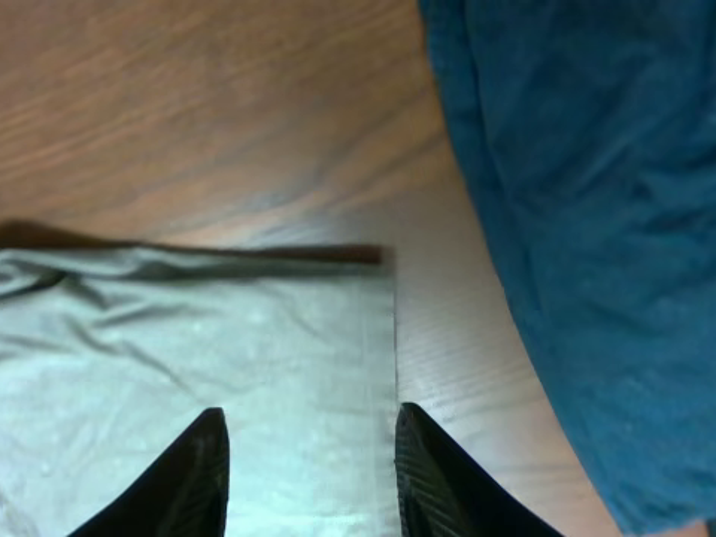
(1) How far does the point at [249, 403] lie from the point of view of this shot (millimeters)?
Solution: 321 millimeters
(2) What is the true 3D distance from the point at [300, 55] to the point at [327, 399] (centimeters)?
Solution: 21.1 centimeters
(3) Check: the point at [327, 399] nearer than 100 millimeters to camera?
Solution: no
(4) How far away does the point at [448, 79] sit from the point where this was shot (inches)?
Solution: 9.5 inches
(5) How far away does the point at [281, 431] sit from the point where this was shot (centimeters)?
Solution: 33.2 centimeters
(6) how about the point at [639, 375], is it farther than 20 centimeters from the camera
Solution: yes
